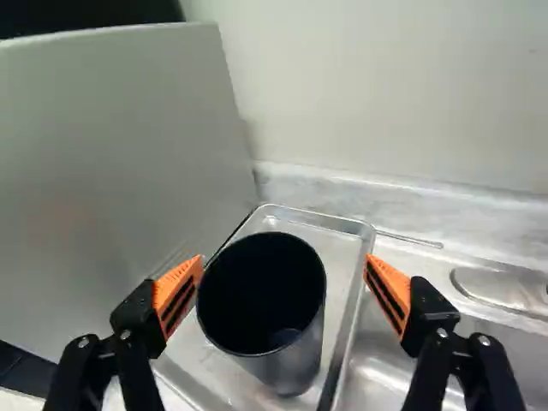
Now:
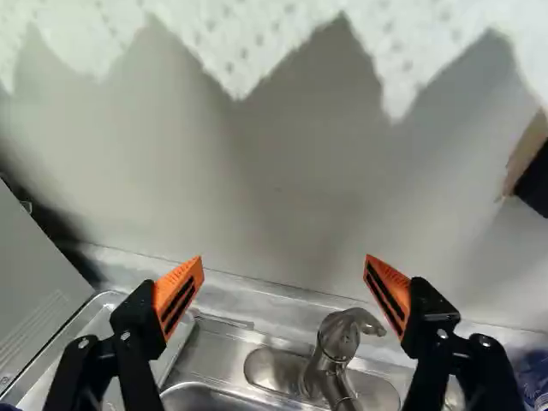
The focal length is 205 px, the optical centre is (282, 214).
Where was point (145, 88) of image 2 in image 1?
out of view
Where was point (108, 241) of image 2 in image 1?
[276, 155]
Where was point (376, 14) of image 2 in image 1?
out of view
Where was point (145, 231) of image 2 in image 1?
[326, 128]
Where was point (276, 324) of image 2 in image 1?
[474, 246]
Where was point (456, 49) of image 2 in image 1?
out of view
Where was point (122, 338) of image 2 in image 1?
on the gripper
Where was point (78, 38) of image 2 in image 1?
out of view
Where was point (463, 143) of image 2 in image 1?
out of view
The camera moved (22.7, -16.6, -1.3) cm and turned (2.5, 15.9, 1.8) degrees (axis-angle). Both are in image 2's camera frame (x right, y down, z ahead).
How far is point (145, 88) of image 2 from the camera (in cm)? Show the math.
Match in image 1: out of view, so can't triangulate
Depth by eye ≈ 22.4 cm
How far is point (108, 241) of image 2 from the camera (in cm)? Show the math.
Match in image 1: (276, 155)
Lens distortion: small
With the camera's turn undone = (276, 155) rotated by (-2.5, -15.9, -1.8) degrees = (216, 163)
Disparity in x = 216 − 108 = 108 px
Pixels from centre = 216 − 282 = -66 px
Depth = (focal length × move right − pixels from centre × move ahead) ÷ disparity = (205 × 22.7 − (-66) × (-1.3)) ÷ 108 = (4653.5 − 85.8) ÷ 108 = 4567.7 ÷ 108 = 42.3 cm
